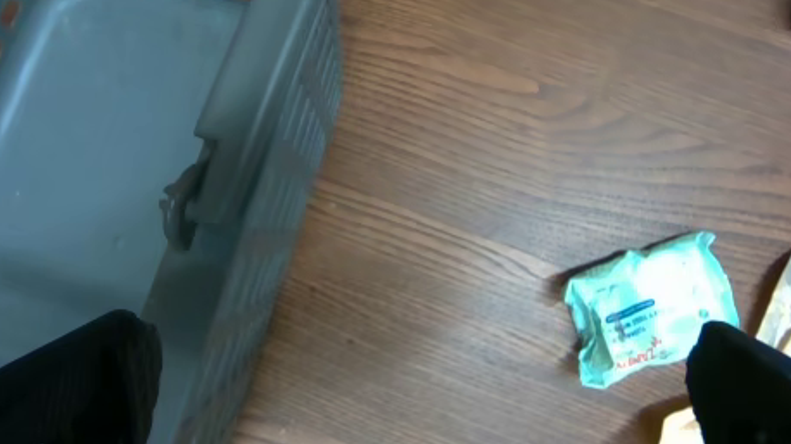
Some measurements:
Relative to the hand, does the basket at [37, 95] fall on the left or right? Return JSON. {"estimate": "left"}
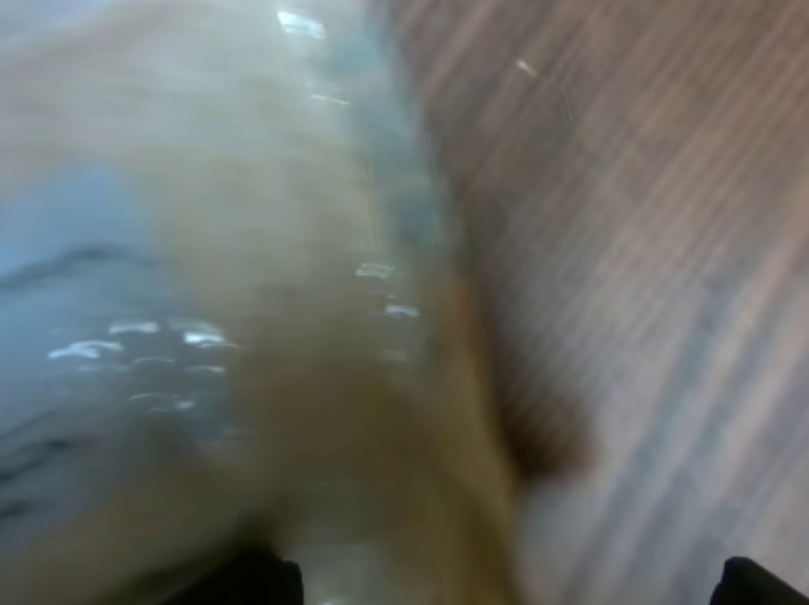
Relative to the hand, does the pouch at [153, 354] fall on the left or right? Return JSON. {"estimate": "left"}
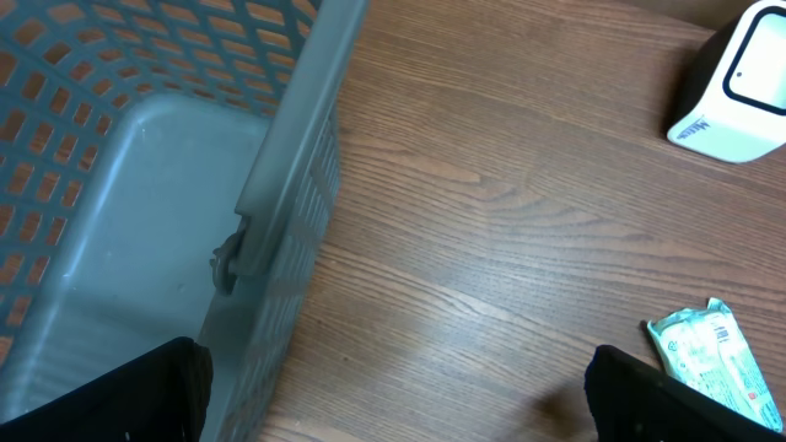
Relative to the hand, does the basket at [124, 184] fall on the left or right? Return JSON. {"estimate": "left"}
